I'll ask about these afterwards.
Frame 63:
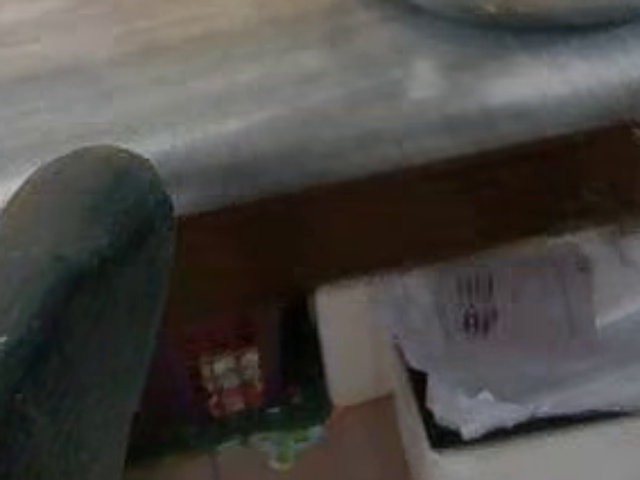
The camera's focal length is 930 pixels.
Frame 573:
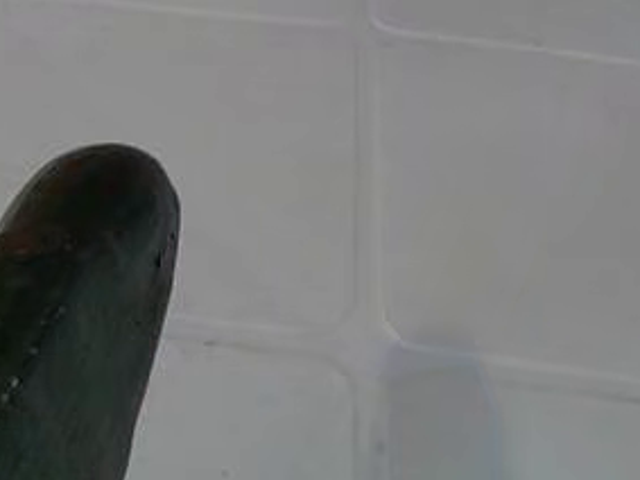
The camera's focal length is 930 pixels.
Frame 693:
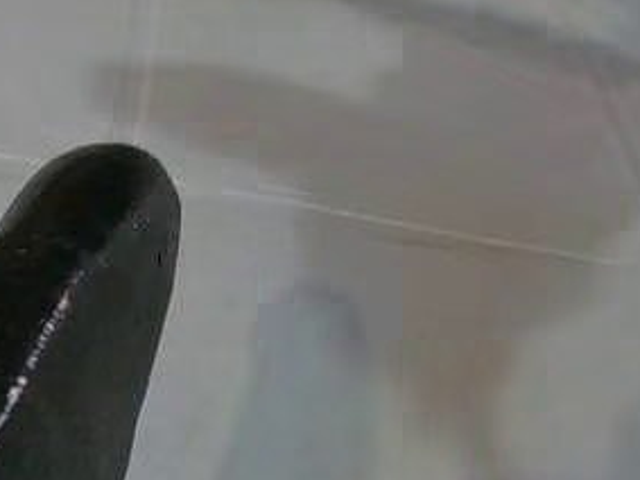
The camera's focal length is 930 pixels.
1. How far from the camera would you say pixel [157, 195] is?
The camera is 9.4 centimeters from pixel [157, 195].
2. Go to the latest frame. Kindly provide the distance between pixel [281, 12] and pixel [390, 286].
Roughly 8.4 centimeters.
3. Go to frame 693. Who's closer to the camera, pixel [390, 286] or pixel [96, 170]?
Pixel [96, 170], I think.
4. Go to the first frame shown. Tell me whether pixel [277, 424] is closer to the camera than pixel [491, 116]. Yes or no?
No.
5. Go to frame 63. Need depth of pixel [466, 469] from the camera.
Close to 81.5 centimeters.
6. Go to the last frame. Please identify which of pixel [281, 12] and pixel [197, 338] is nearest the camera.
Pixel [197, 338] is closer.
